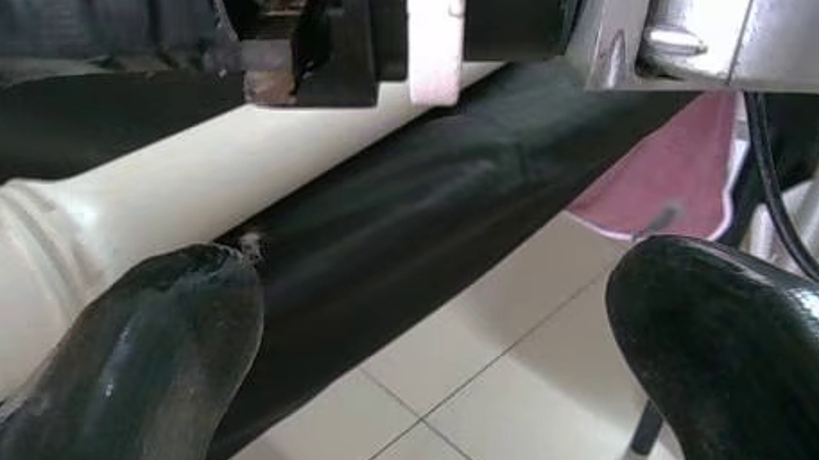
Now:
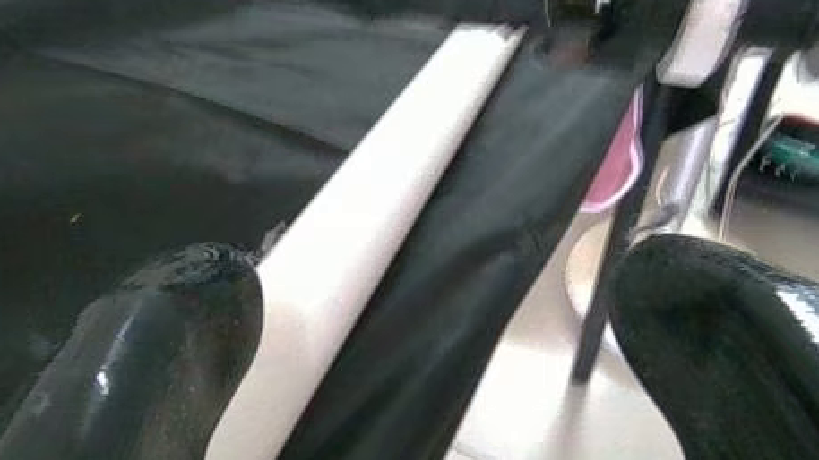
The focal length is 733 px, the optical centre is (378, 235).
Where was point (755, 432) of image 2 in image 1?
on the gripper
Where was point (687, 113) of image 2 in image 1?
[783, 181]
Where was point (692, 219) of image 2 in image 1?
hidden
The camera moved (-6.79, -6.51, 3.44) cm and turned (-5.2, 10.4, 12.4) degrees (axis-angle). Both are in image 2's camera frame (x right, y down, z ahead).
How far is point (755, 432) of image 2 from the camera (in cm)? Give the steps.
Same point in image 1: it moves with the camera, so can't triangulate
Depth ≈ 7.0 cm
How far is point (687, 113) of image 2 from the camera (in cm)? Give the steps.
Same point in image 1: (783, 181)
Lens distortion: small
Without the rotation = (783, 181) rotated by (5.2, -10.4, -12.4) degrees = (603, 53)
Parallax in x = 603 - 687 = -84 px
Pixels from centre = 603 - 378 = 225 px
Depth = (focal length * move right - pixels from centre * move ahead) / parallax = (733 * (-6.79) - 225 * 3.44) / (-84) = (-4977.07 - 774) / (-84) = -5751.07 / (-84) = 68.5 cm
